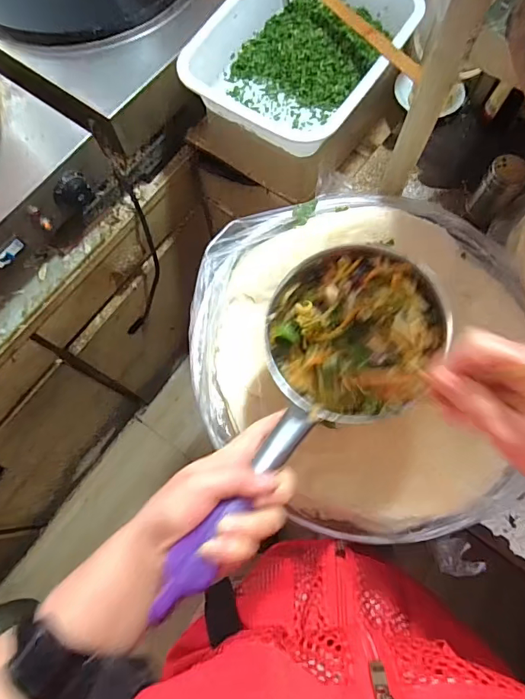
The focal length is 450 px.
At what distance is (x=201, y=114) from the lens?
29.67 inches

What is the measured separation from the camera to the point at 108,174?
0.71 metres

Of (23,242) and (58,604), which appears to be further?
(23,242)

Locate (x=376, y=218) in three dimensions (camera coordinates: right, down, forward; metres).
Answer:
(0.139, -0.160, 0.535)

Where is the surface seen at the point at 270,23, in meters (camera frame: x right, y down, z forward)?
(0.013, -0.519, 0.699)

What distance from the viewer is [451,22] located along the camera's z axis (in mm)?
371

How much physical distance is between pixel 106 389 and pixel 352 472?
0.78 meters

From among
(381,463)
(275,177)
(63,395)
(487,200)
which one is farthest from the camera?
(63,395)

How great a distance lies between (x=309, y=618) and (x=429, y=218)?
0.48 metres

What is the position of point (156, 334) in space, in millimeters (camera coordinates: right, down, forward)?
(-266, -39, 1130)

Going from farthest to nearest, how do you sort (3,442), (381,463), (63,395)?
(63,395), (3,442), (381,463)

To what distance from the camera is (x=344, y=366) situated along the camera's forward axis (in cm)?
44.2

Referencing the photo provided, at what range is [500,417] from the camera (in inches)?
10.19

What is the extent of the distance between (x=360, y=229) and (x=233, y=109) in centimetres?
26.6

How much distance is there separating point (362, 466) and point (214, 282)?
0.27 m

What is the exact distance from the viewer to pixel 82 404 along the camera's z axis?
1.04 meters

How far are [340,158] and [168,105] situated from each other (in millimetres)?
288

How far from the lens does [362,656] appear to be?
25.3 cm

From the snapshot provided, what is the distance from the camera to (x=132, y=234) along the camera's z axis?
806mm

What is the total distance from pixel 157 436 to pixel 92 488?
0.734 ft

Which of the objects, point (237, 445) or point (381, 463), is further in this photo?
point (381, 463)

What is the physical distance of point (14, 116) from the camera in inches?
24.87

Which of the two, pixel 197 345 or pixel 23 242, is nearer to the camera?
pixel 197 345
